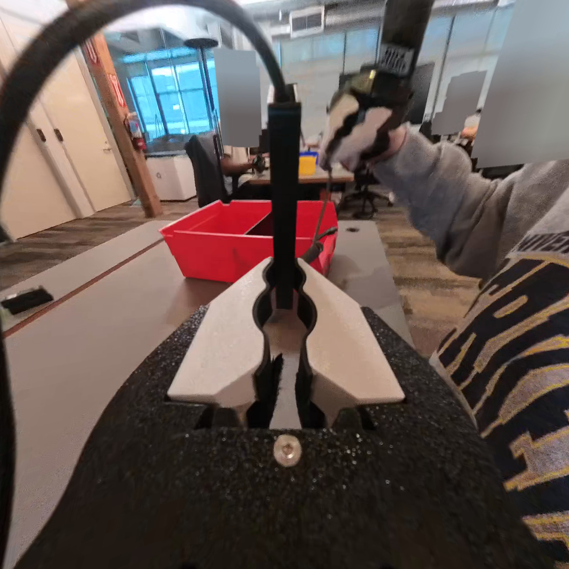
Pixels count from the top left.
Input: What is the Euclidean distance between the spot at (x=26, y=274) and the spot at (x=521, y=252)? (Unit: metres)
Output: Roughly 3.27m in a straight line.
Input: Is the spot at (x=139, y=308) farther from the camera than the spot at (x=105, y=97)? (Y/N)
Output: N
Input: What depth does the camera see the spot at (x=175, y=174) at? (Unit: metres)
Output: 4.11m or so.
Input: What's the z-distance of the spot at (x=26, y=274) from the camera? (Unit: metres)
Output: Somewhere near 2.20m.
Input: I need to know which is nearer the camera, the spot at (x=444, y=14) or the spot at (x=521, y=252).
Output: Looks like the spot at (x=521, y=252).
